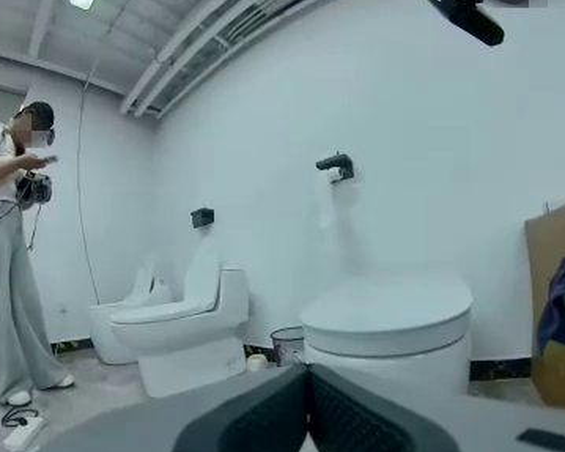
The depth gap between the spot at pixel (367, 340) and the farther spot at pixel (356, 111) is 0.91 metres.
The distance between the lens and the toilet seen at (384, 323) is 0.30 metres.
In the comparison between the spot at pixel (254, 279) and the spot at pixel (93, 140), the closer to the camera is the spot at pixel (254, 279).
The spot at pixel (312, 270) has a depth from the camera of 1.25 metres.
